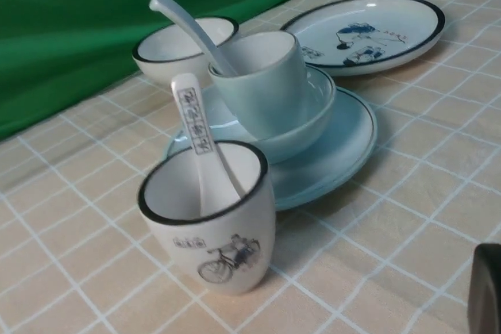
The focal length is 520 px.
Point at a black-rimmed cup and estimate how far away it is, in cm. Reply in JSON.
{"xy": [219, 244], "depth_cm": 28.1}
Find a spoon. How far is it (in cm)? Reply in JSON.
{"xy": [162, 4], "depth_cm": 37.3}
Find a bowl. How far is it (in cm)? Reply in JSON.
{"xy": [290, 143], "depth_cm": 37.7}
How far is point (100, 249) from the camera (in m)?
0.383
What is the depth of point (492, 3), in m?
0.634
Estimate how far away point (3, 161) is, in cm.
51.2
